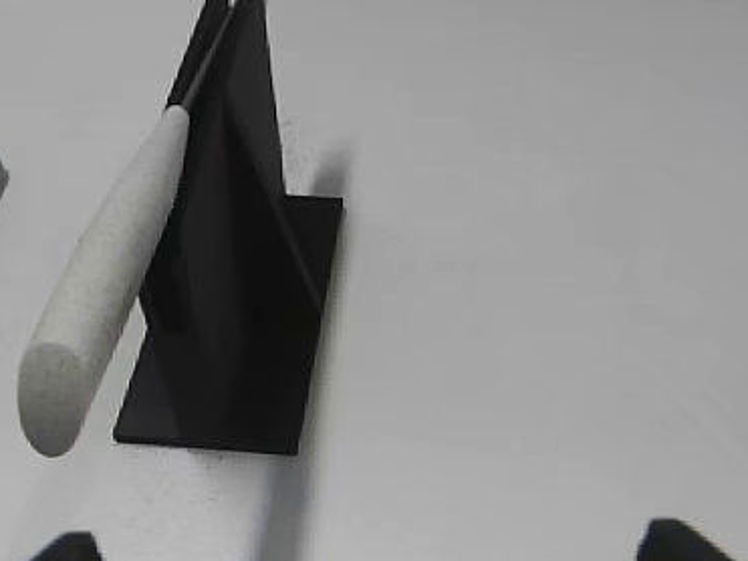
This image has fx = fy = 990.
If this photo were flipped top-to-bottom, on which side would the handle appear, left or right? Format: JSON

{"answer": "left"}

Taking min over x of the image's centre point and the handle, which would be picked, the centre or the object? Format: JSON

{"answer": "the object"}

If every pixel's y were replaced by height minus y, which side would the stand seen at (230, 315) land on, right or left? Format: JSON

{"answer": "left"}

